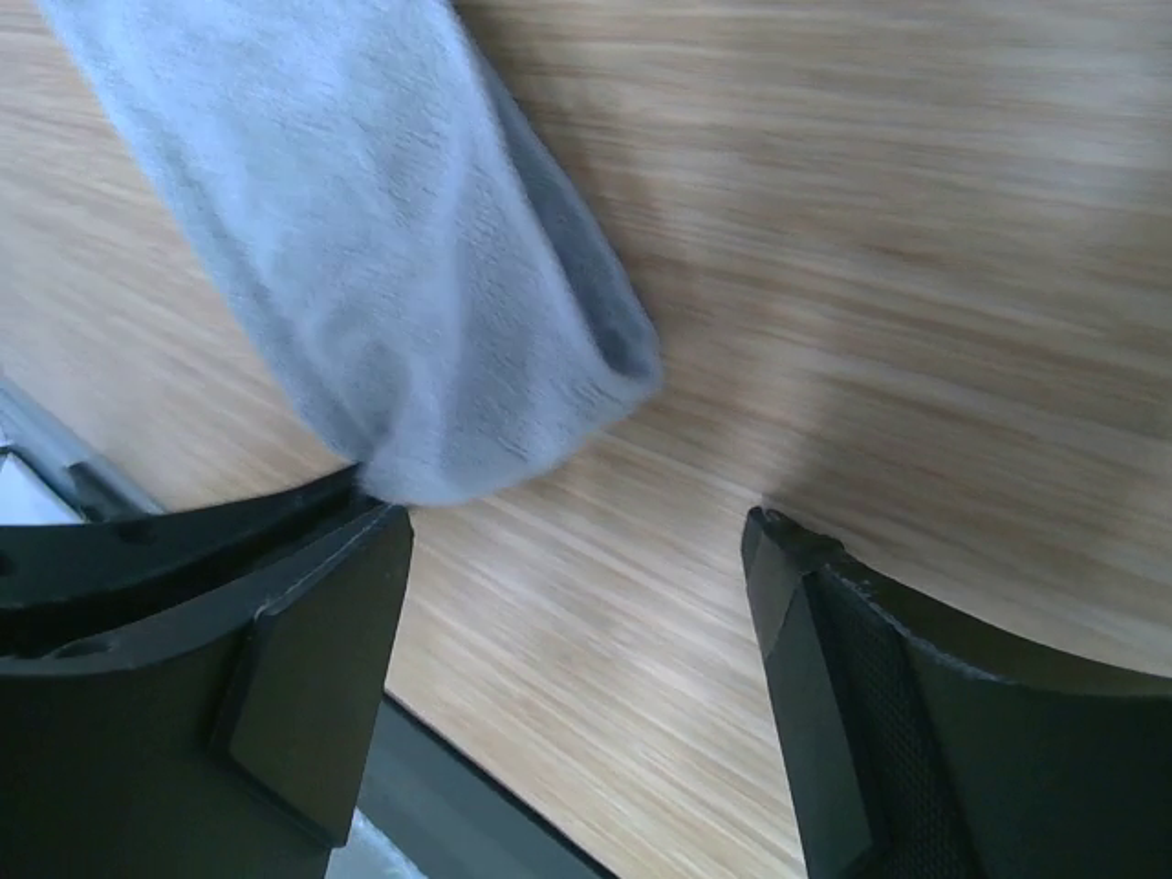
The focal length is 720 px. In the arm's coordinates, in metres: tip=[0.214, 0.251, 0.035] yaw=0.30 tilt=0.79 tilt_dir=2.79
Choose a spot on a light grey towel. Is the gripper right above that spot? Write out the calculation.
Light grey towel: pixel (416, 270)
Going straight down, the gripper lands at: (645, 481)
Offset right in the image: about -0.056 m
Offset up in the image: about 0.043 m
Image right, in the arm's axes = (cos(yaw), sin(yaw)) = (cos(0.30), sin(0.30)) = (0.955, 0.296)
Image up, in the arm's axes = (-sin(yaw), cos(yaw)) = (-0.296, 0.955)
Move = offset right * image right + offset up * image up = -0.056 * (0.955, 0.296) + 0.043 * (-0.296, 0.955) = (-0.066, 0.024) m
Goal = tip + move = (0.214, 0.251) + (-0.066, 0.024) = (0.148, 0.275) m
Length of the move = sqrt((-0.066)^2 + 0.024^2) = 0.070 m
Lined up (within 0.02 m)? 0.070 >= 0.02, so no
